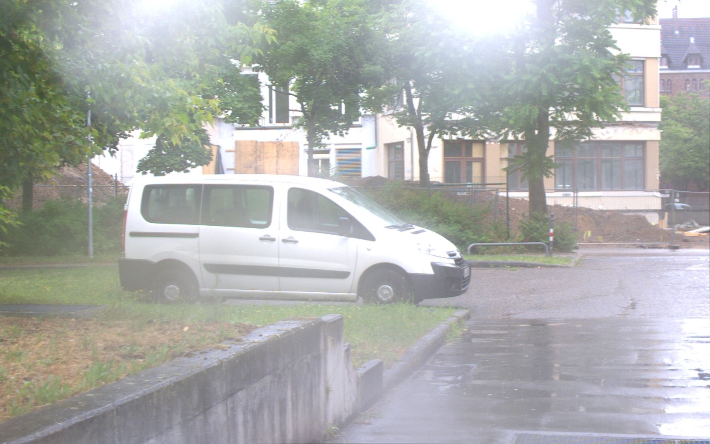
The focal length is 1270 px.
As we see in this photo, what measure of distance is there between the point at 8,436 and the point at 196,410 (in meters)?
1.28

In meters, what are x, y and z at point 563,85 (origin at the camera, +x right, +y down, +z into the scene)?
(5.22, -3.25, 31.46)

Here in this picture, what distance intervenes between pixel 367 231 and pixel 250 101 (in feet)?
54.8

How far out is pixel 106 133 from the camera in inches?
425

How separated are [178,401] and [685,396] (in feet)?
19.9

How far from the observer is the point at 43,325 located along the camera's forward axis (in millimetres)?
8193

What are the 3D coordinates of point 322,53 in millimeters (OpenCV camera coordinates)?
(-763, -4088, 31882)

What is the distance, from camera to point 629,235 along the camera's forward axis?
50.3 meters

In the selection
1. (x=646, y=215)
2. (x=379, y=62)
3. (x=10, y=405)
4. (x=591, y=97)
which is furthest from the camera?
(x=646, y=215)

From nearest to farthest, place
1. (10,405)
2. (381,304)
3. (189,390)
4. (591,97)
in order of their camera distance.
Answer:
(10,405) < (189,390) < (381,304) < (591,97)

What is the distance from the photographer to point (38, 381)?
5393 millimetres

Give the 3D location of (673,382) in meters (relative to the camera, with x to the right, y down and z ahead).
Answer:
(2.78, 1.42, 10.99)

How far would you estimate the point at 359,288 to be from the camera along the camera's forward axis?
16895 millimetres

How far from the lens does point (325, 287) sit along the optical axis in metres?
17.0

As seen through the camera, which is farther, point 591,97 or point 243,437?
point 591,97

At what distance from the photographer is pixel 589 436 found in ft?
27.9

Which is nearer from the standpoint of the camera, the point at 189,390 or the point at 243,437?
the point at 189,390

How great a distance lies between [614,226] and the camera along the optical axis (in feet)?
169

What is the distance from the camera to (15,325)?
8142mm

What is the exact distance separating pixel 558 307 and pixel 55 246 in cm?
1809

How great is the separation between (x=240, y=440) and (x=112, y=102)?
4.40m

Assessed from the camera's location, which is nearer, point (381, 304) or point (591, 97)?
point (381, 304)

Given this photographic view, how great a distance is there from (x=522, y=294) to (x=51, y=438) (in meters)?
15.9
